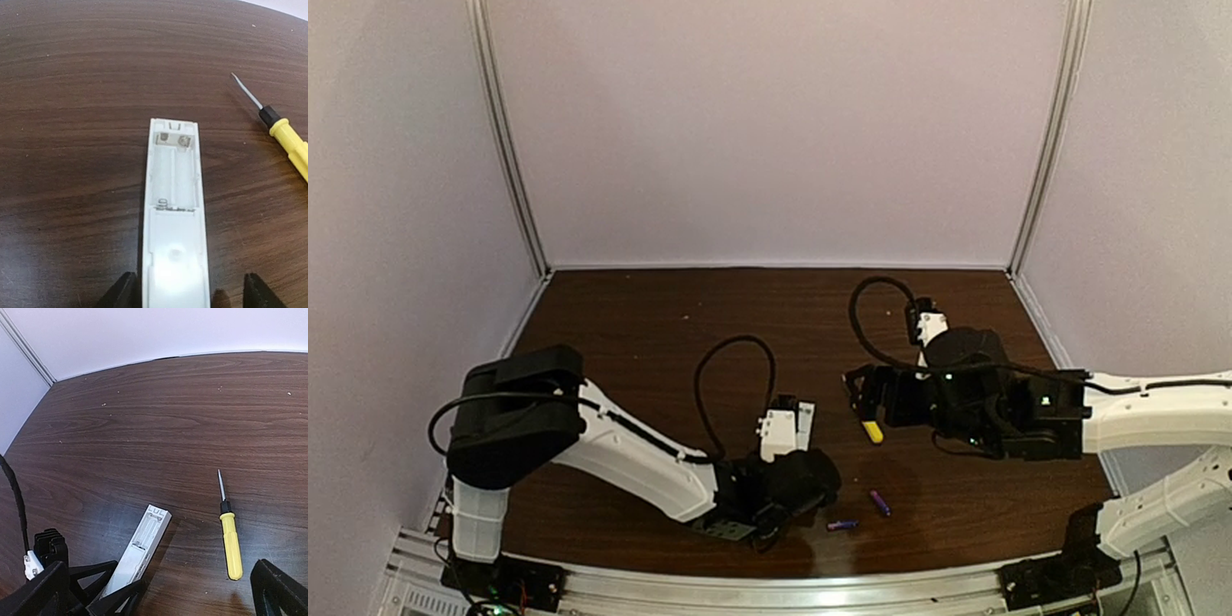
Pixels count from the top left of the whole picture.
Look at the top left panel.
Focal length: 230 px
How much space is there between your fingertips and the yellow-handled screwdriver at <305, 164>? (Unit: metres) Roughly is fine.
That's about 0.12 m.
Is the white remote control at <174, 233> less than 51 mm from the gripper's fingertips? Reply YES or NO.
YES
